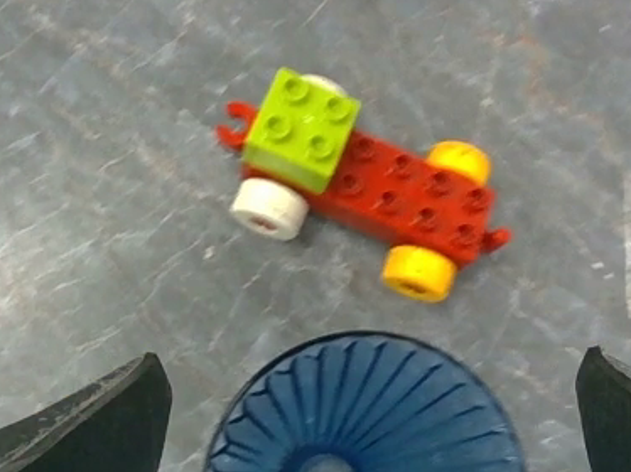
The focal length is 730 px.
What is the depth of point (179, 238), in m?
0.284
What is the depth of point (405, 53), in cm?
32.7
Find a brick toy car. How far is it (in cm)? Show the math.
Pixel: (415, 201)
Edge pixels: (223, 125), (495, 248)
Size in the image = √((495 - 223)² + (248 - 125)²) = 299 px
Physical size ≈ 12.2 cm
Depth = focal length × physical size / size in the image = 730 × 12.2 / 299 = 29.8 cm
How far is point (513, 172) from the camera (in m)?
0.327
